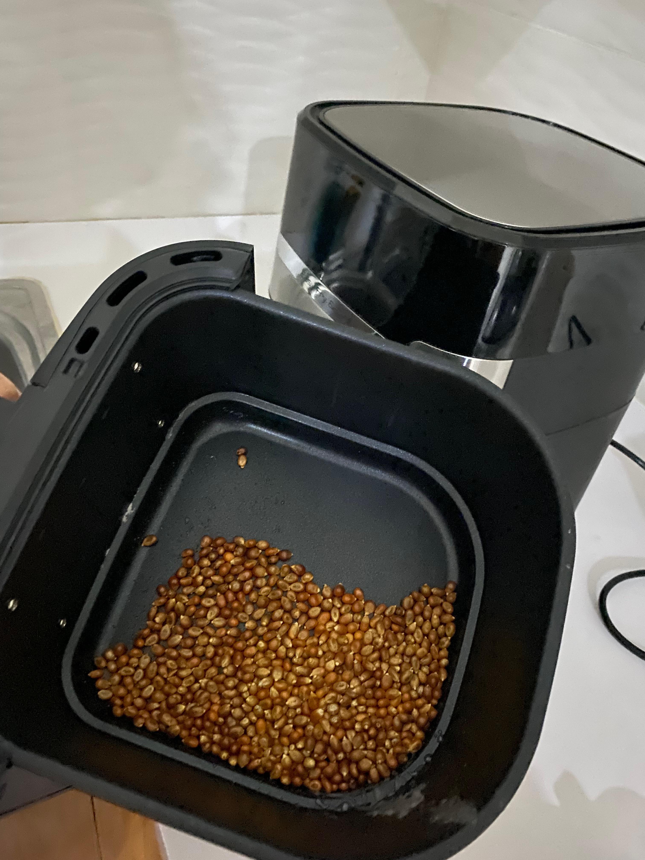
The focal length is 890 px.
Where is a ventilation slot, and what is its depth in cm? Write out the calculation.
Location: (196, 257)
Opposite edges: (170, 260), (221, 255)
Apparent size = √((221 - 170)² + (260 - 255)²) = 51 px
Physical size ≈ 2.4 cm
Distance = focal length · physical size / apparent size = 890 · 2.4 / 51 = 41.9 cm
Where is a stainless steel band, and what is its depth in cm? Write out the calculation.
Location: (346, 315)
Opposite edges: (274, 273), (505, 381)
Apparent size = √((505 - 274)² + (381 - 273)²) = 255 px
Physical size ≈ 12.6 cm
Distance = focal length · physical size / apparent size = 890 · 12.6 / 255 = 44.0 cm
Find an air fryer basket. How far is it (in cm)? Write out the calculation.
Location: (310, 520)
Opposite edges: (94, 586), (465, 506)
Apparent size = √((465 - 94)² + (586 - 506)²) = 380 px
Physical size ≈ 19.1 cm
Distance = focal length · physical size / apparent size = 890 · 19.1 / 380 = 44.7 cm
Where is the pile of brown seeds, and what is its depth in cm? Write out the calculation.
Location: (283, 668)
Opposite edges: (97, 658), (440, 689)
Apparent size = √((440 - 97)² + (689 - 658)²) = 344 px
Physical size ≈ 15.9 cm
Distance = focal length · physical size / apparent size = 890 · 15.9 / 344 = 41.1 cm
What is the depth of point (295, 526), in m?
0.45
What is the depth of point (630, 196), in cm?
40.7
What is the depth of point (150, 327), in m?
0.41
